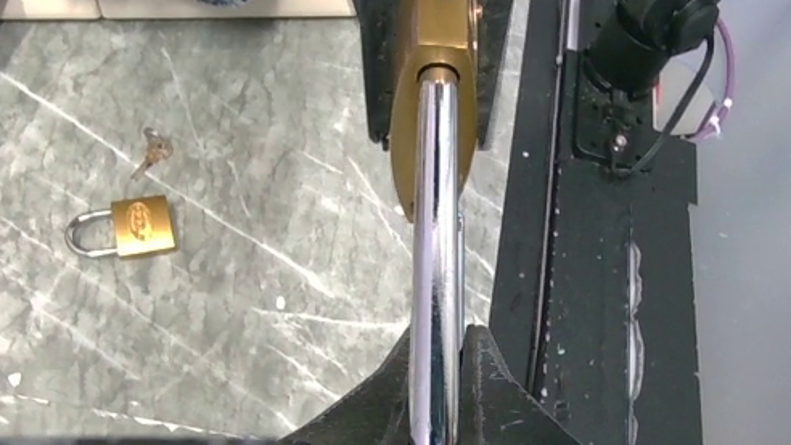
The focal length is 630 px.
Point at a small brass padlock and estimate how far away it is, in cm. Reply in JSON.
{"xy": [145, 232], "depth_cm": 37.6}
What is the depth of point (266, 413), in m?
0.360
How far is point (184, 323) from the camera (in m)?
0.369
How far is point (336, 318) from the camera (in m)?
0.396
